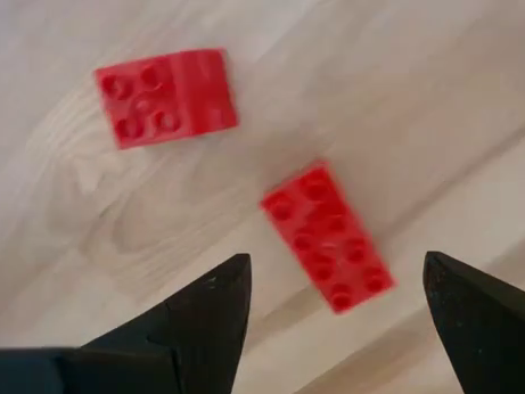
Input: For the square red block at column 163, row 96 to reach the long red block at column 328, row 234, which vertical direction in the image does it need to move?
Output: Down
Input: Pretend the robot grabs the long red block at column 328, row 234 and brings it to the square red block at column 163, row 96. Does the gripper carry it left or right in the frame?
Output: Left
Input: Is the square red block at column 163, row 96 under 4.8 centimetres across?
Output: Yes
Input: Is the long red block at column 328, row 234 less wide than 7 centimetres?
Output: Yes
